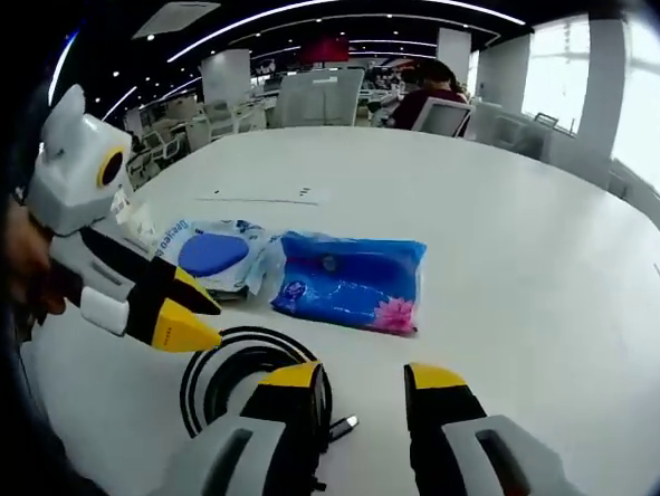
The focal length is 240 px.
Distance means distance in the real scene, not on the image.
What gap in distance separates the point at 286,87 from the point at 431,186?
3.193ft

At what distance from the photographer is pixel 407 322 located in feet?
0.608

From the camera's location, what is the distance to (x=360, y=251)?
20.9 cm

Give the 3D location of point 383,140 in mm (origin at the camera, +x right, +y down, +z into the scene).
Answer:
(157, -337, 666)

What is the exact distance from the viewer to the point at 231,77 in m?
3.610

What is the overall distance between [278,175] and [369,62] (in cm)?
602.0

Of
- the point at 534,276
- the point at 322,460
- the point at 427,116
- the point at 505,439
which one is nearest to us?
the point at 505,439

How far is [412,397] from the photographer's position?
0.071 meters

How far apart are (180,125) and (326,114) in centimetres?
402.7

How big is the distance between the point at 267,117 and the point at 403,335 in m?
3.993

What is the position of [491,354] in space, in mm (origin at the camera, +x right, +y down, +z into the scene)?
(141, 94, 157)

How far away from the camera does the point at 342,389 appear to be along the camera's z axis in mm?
157

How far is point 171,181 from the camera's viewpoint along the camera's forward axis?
1.953 feet

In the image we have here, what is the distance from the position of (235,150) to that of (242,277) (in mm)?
668

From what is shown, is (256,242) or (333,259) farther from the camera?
(256,242)

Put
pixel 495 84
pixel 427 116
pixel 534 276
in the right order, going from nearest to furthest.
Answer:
pixel 534 276
pixel 427 116
pixel 495 84

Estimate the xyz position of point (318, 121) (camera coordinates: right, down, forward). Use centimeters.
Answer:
(-6.4, -56.8, 95.1)

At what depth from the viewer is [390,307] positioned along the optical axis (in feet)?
0.638

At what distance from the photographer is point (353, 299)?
20.5cm

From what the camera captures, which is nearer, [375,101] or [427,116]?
[427,116]

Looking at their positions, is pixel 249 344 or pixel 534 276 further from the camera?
pixel 534 276

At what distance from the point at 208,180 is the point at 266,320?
466 millimetres

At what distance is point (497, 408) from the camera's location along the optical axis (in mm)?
119
